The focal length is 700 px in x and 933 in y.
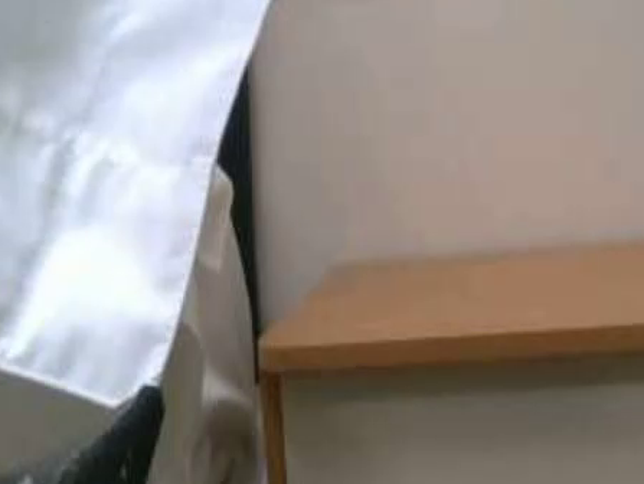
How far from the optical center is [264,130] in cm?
79.0

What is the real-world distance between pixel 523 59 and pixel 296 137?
0.25 meters

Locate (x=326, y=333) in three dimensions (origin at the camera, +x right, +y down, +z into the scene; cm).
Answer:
(0.4, 5.0, 50.2)

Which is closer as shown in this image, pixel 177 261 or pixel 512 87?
pixel 177 261

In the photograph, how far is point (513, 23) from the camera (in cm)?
72.9

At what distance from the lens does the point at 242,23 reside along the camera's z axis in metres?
0.19

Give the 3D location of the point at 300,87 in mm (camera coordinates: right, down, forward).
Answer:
(-22, -123, 777)

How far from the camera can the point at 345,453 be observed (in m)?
0.47

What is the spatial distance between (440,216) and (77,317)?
0.62 meters

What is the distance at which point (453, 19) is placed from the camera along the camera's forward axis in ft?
2.43

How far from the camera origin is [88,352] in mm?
167

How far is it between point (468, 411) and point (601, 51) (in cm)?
39.7

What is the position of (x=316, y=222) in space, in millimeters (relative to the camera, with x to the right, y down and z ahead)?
(-5, -14, 789)

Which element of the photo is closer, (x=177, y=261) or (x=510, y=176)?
(x=177, y=261)

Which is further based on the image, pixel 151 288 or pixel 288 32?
pixel 288 32

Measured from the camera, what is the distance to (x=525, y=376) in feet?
1.46

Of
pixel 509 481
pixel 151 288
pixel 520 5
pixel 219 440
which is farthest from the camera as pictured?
pixel 520 5

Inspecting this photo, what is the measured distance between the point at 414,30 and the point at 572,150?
193 mm

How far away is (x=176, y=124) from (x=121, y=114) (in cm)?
1.7

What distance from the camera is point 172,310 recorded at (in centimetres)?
16.5

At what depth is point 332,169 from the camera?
2.559 feet

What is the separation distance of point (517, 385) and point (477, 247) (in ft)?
1.04

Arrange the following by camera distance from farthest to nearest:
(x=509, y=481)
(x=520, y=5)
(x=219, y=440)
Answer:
(x=520, y=5) > (x=219, y=440) > (x=509, y=481)
